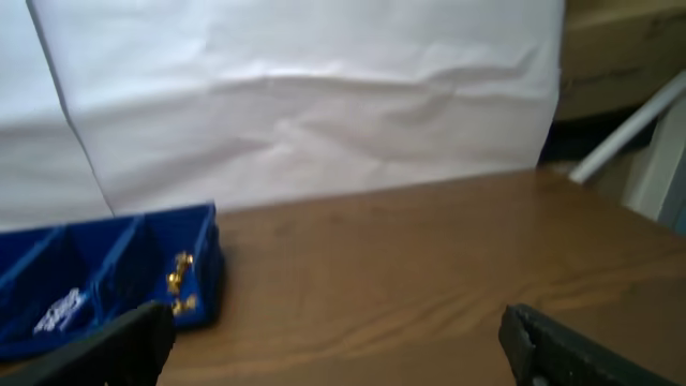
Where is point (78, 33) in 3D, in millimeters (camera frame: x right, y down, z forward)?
(-358, -222, 476)

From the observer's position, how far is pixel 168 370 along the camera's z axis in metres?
0.344

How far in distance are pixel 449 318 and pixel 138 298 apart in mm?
358

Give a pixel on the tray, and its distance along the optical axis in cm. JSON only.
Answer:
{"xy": [128, 241], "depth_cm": 41.2}

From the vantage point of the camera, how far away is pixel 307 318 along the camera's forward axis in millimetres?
390

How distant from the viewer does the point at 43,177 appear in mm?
542

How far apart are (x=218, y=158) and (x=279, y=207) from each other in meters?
0.135

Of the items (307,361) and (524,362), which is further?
(307,361)

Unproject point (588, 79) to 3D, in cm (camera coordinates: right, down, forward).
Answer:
(49.0, -23.1, 68.9)

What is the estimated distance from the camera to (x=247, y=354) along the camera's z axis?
35.4cm

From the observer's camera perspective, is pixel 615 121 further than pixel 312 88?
Yes

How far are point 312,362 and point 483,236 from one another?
30.7 centimetres

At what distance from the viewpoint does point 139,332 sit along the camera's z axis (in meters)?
0.081

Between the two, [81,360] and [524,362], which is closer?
[81,360]

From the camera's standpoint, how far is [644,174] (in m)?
0.809

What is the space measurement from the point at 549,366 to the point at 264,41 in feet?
1.773

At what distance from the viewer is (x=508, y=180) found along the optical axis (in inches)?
26.03

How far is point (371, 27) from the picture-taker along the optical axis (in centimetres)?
53.6
